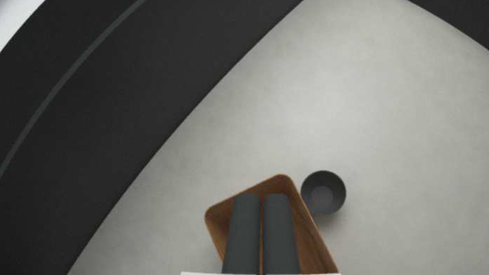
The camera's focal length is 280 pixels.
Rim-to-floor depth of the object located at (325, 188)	43 millimeters
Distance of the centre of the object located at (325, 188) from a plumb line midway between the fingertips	113 millimeters
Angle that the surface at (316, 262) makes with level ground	0°
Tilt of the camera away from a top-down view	26°
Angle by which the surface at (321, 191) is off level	0°
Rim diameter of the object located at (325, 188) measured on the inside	91 millimeters
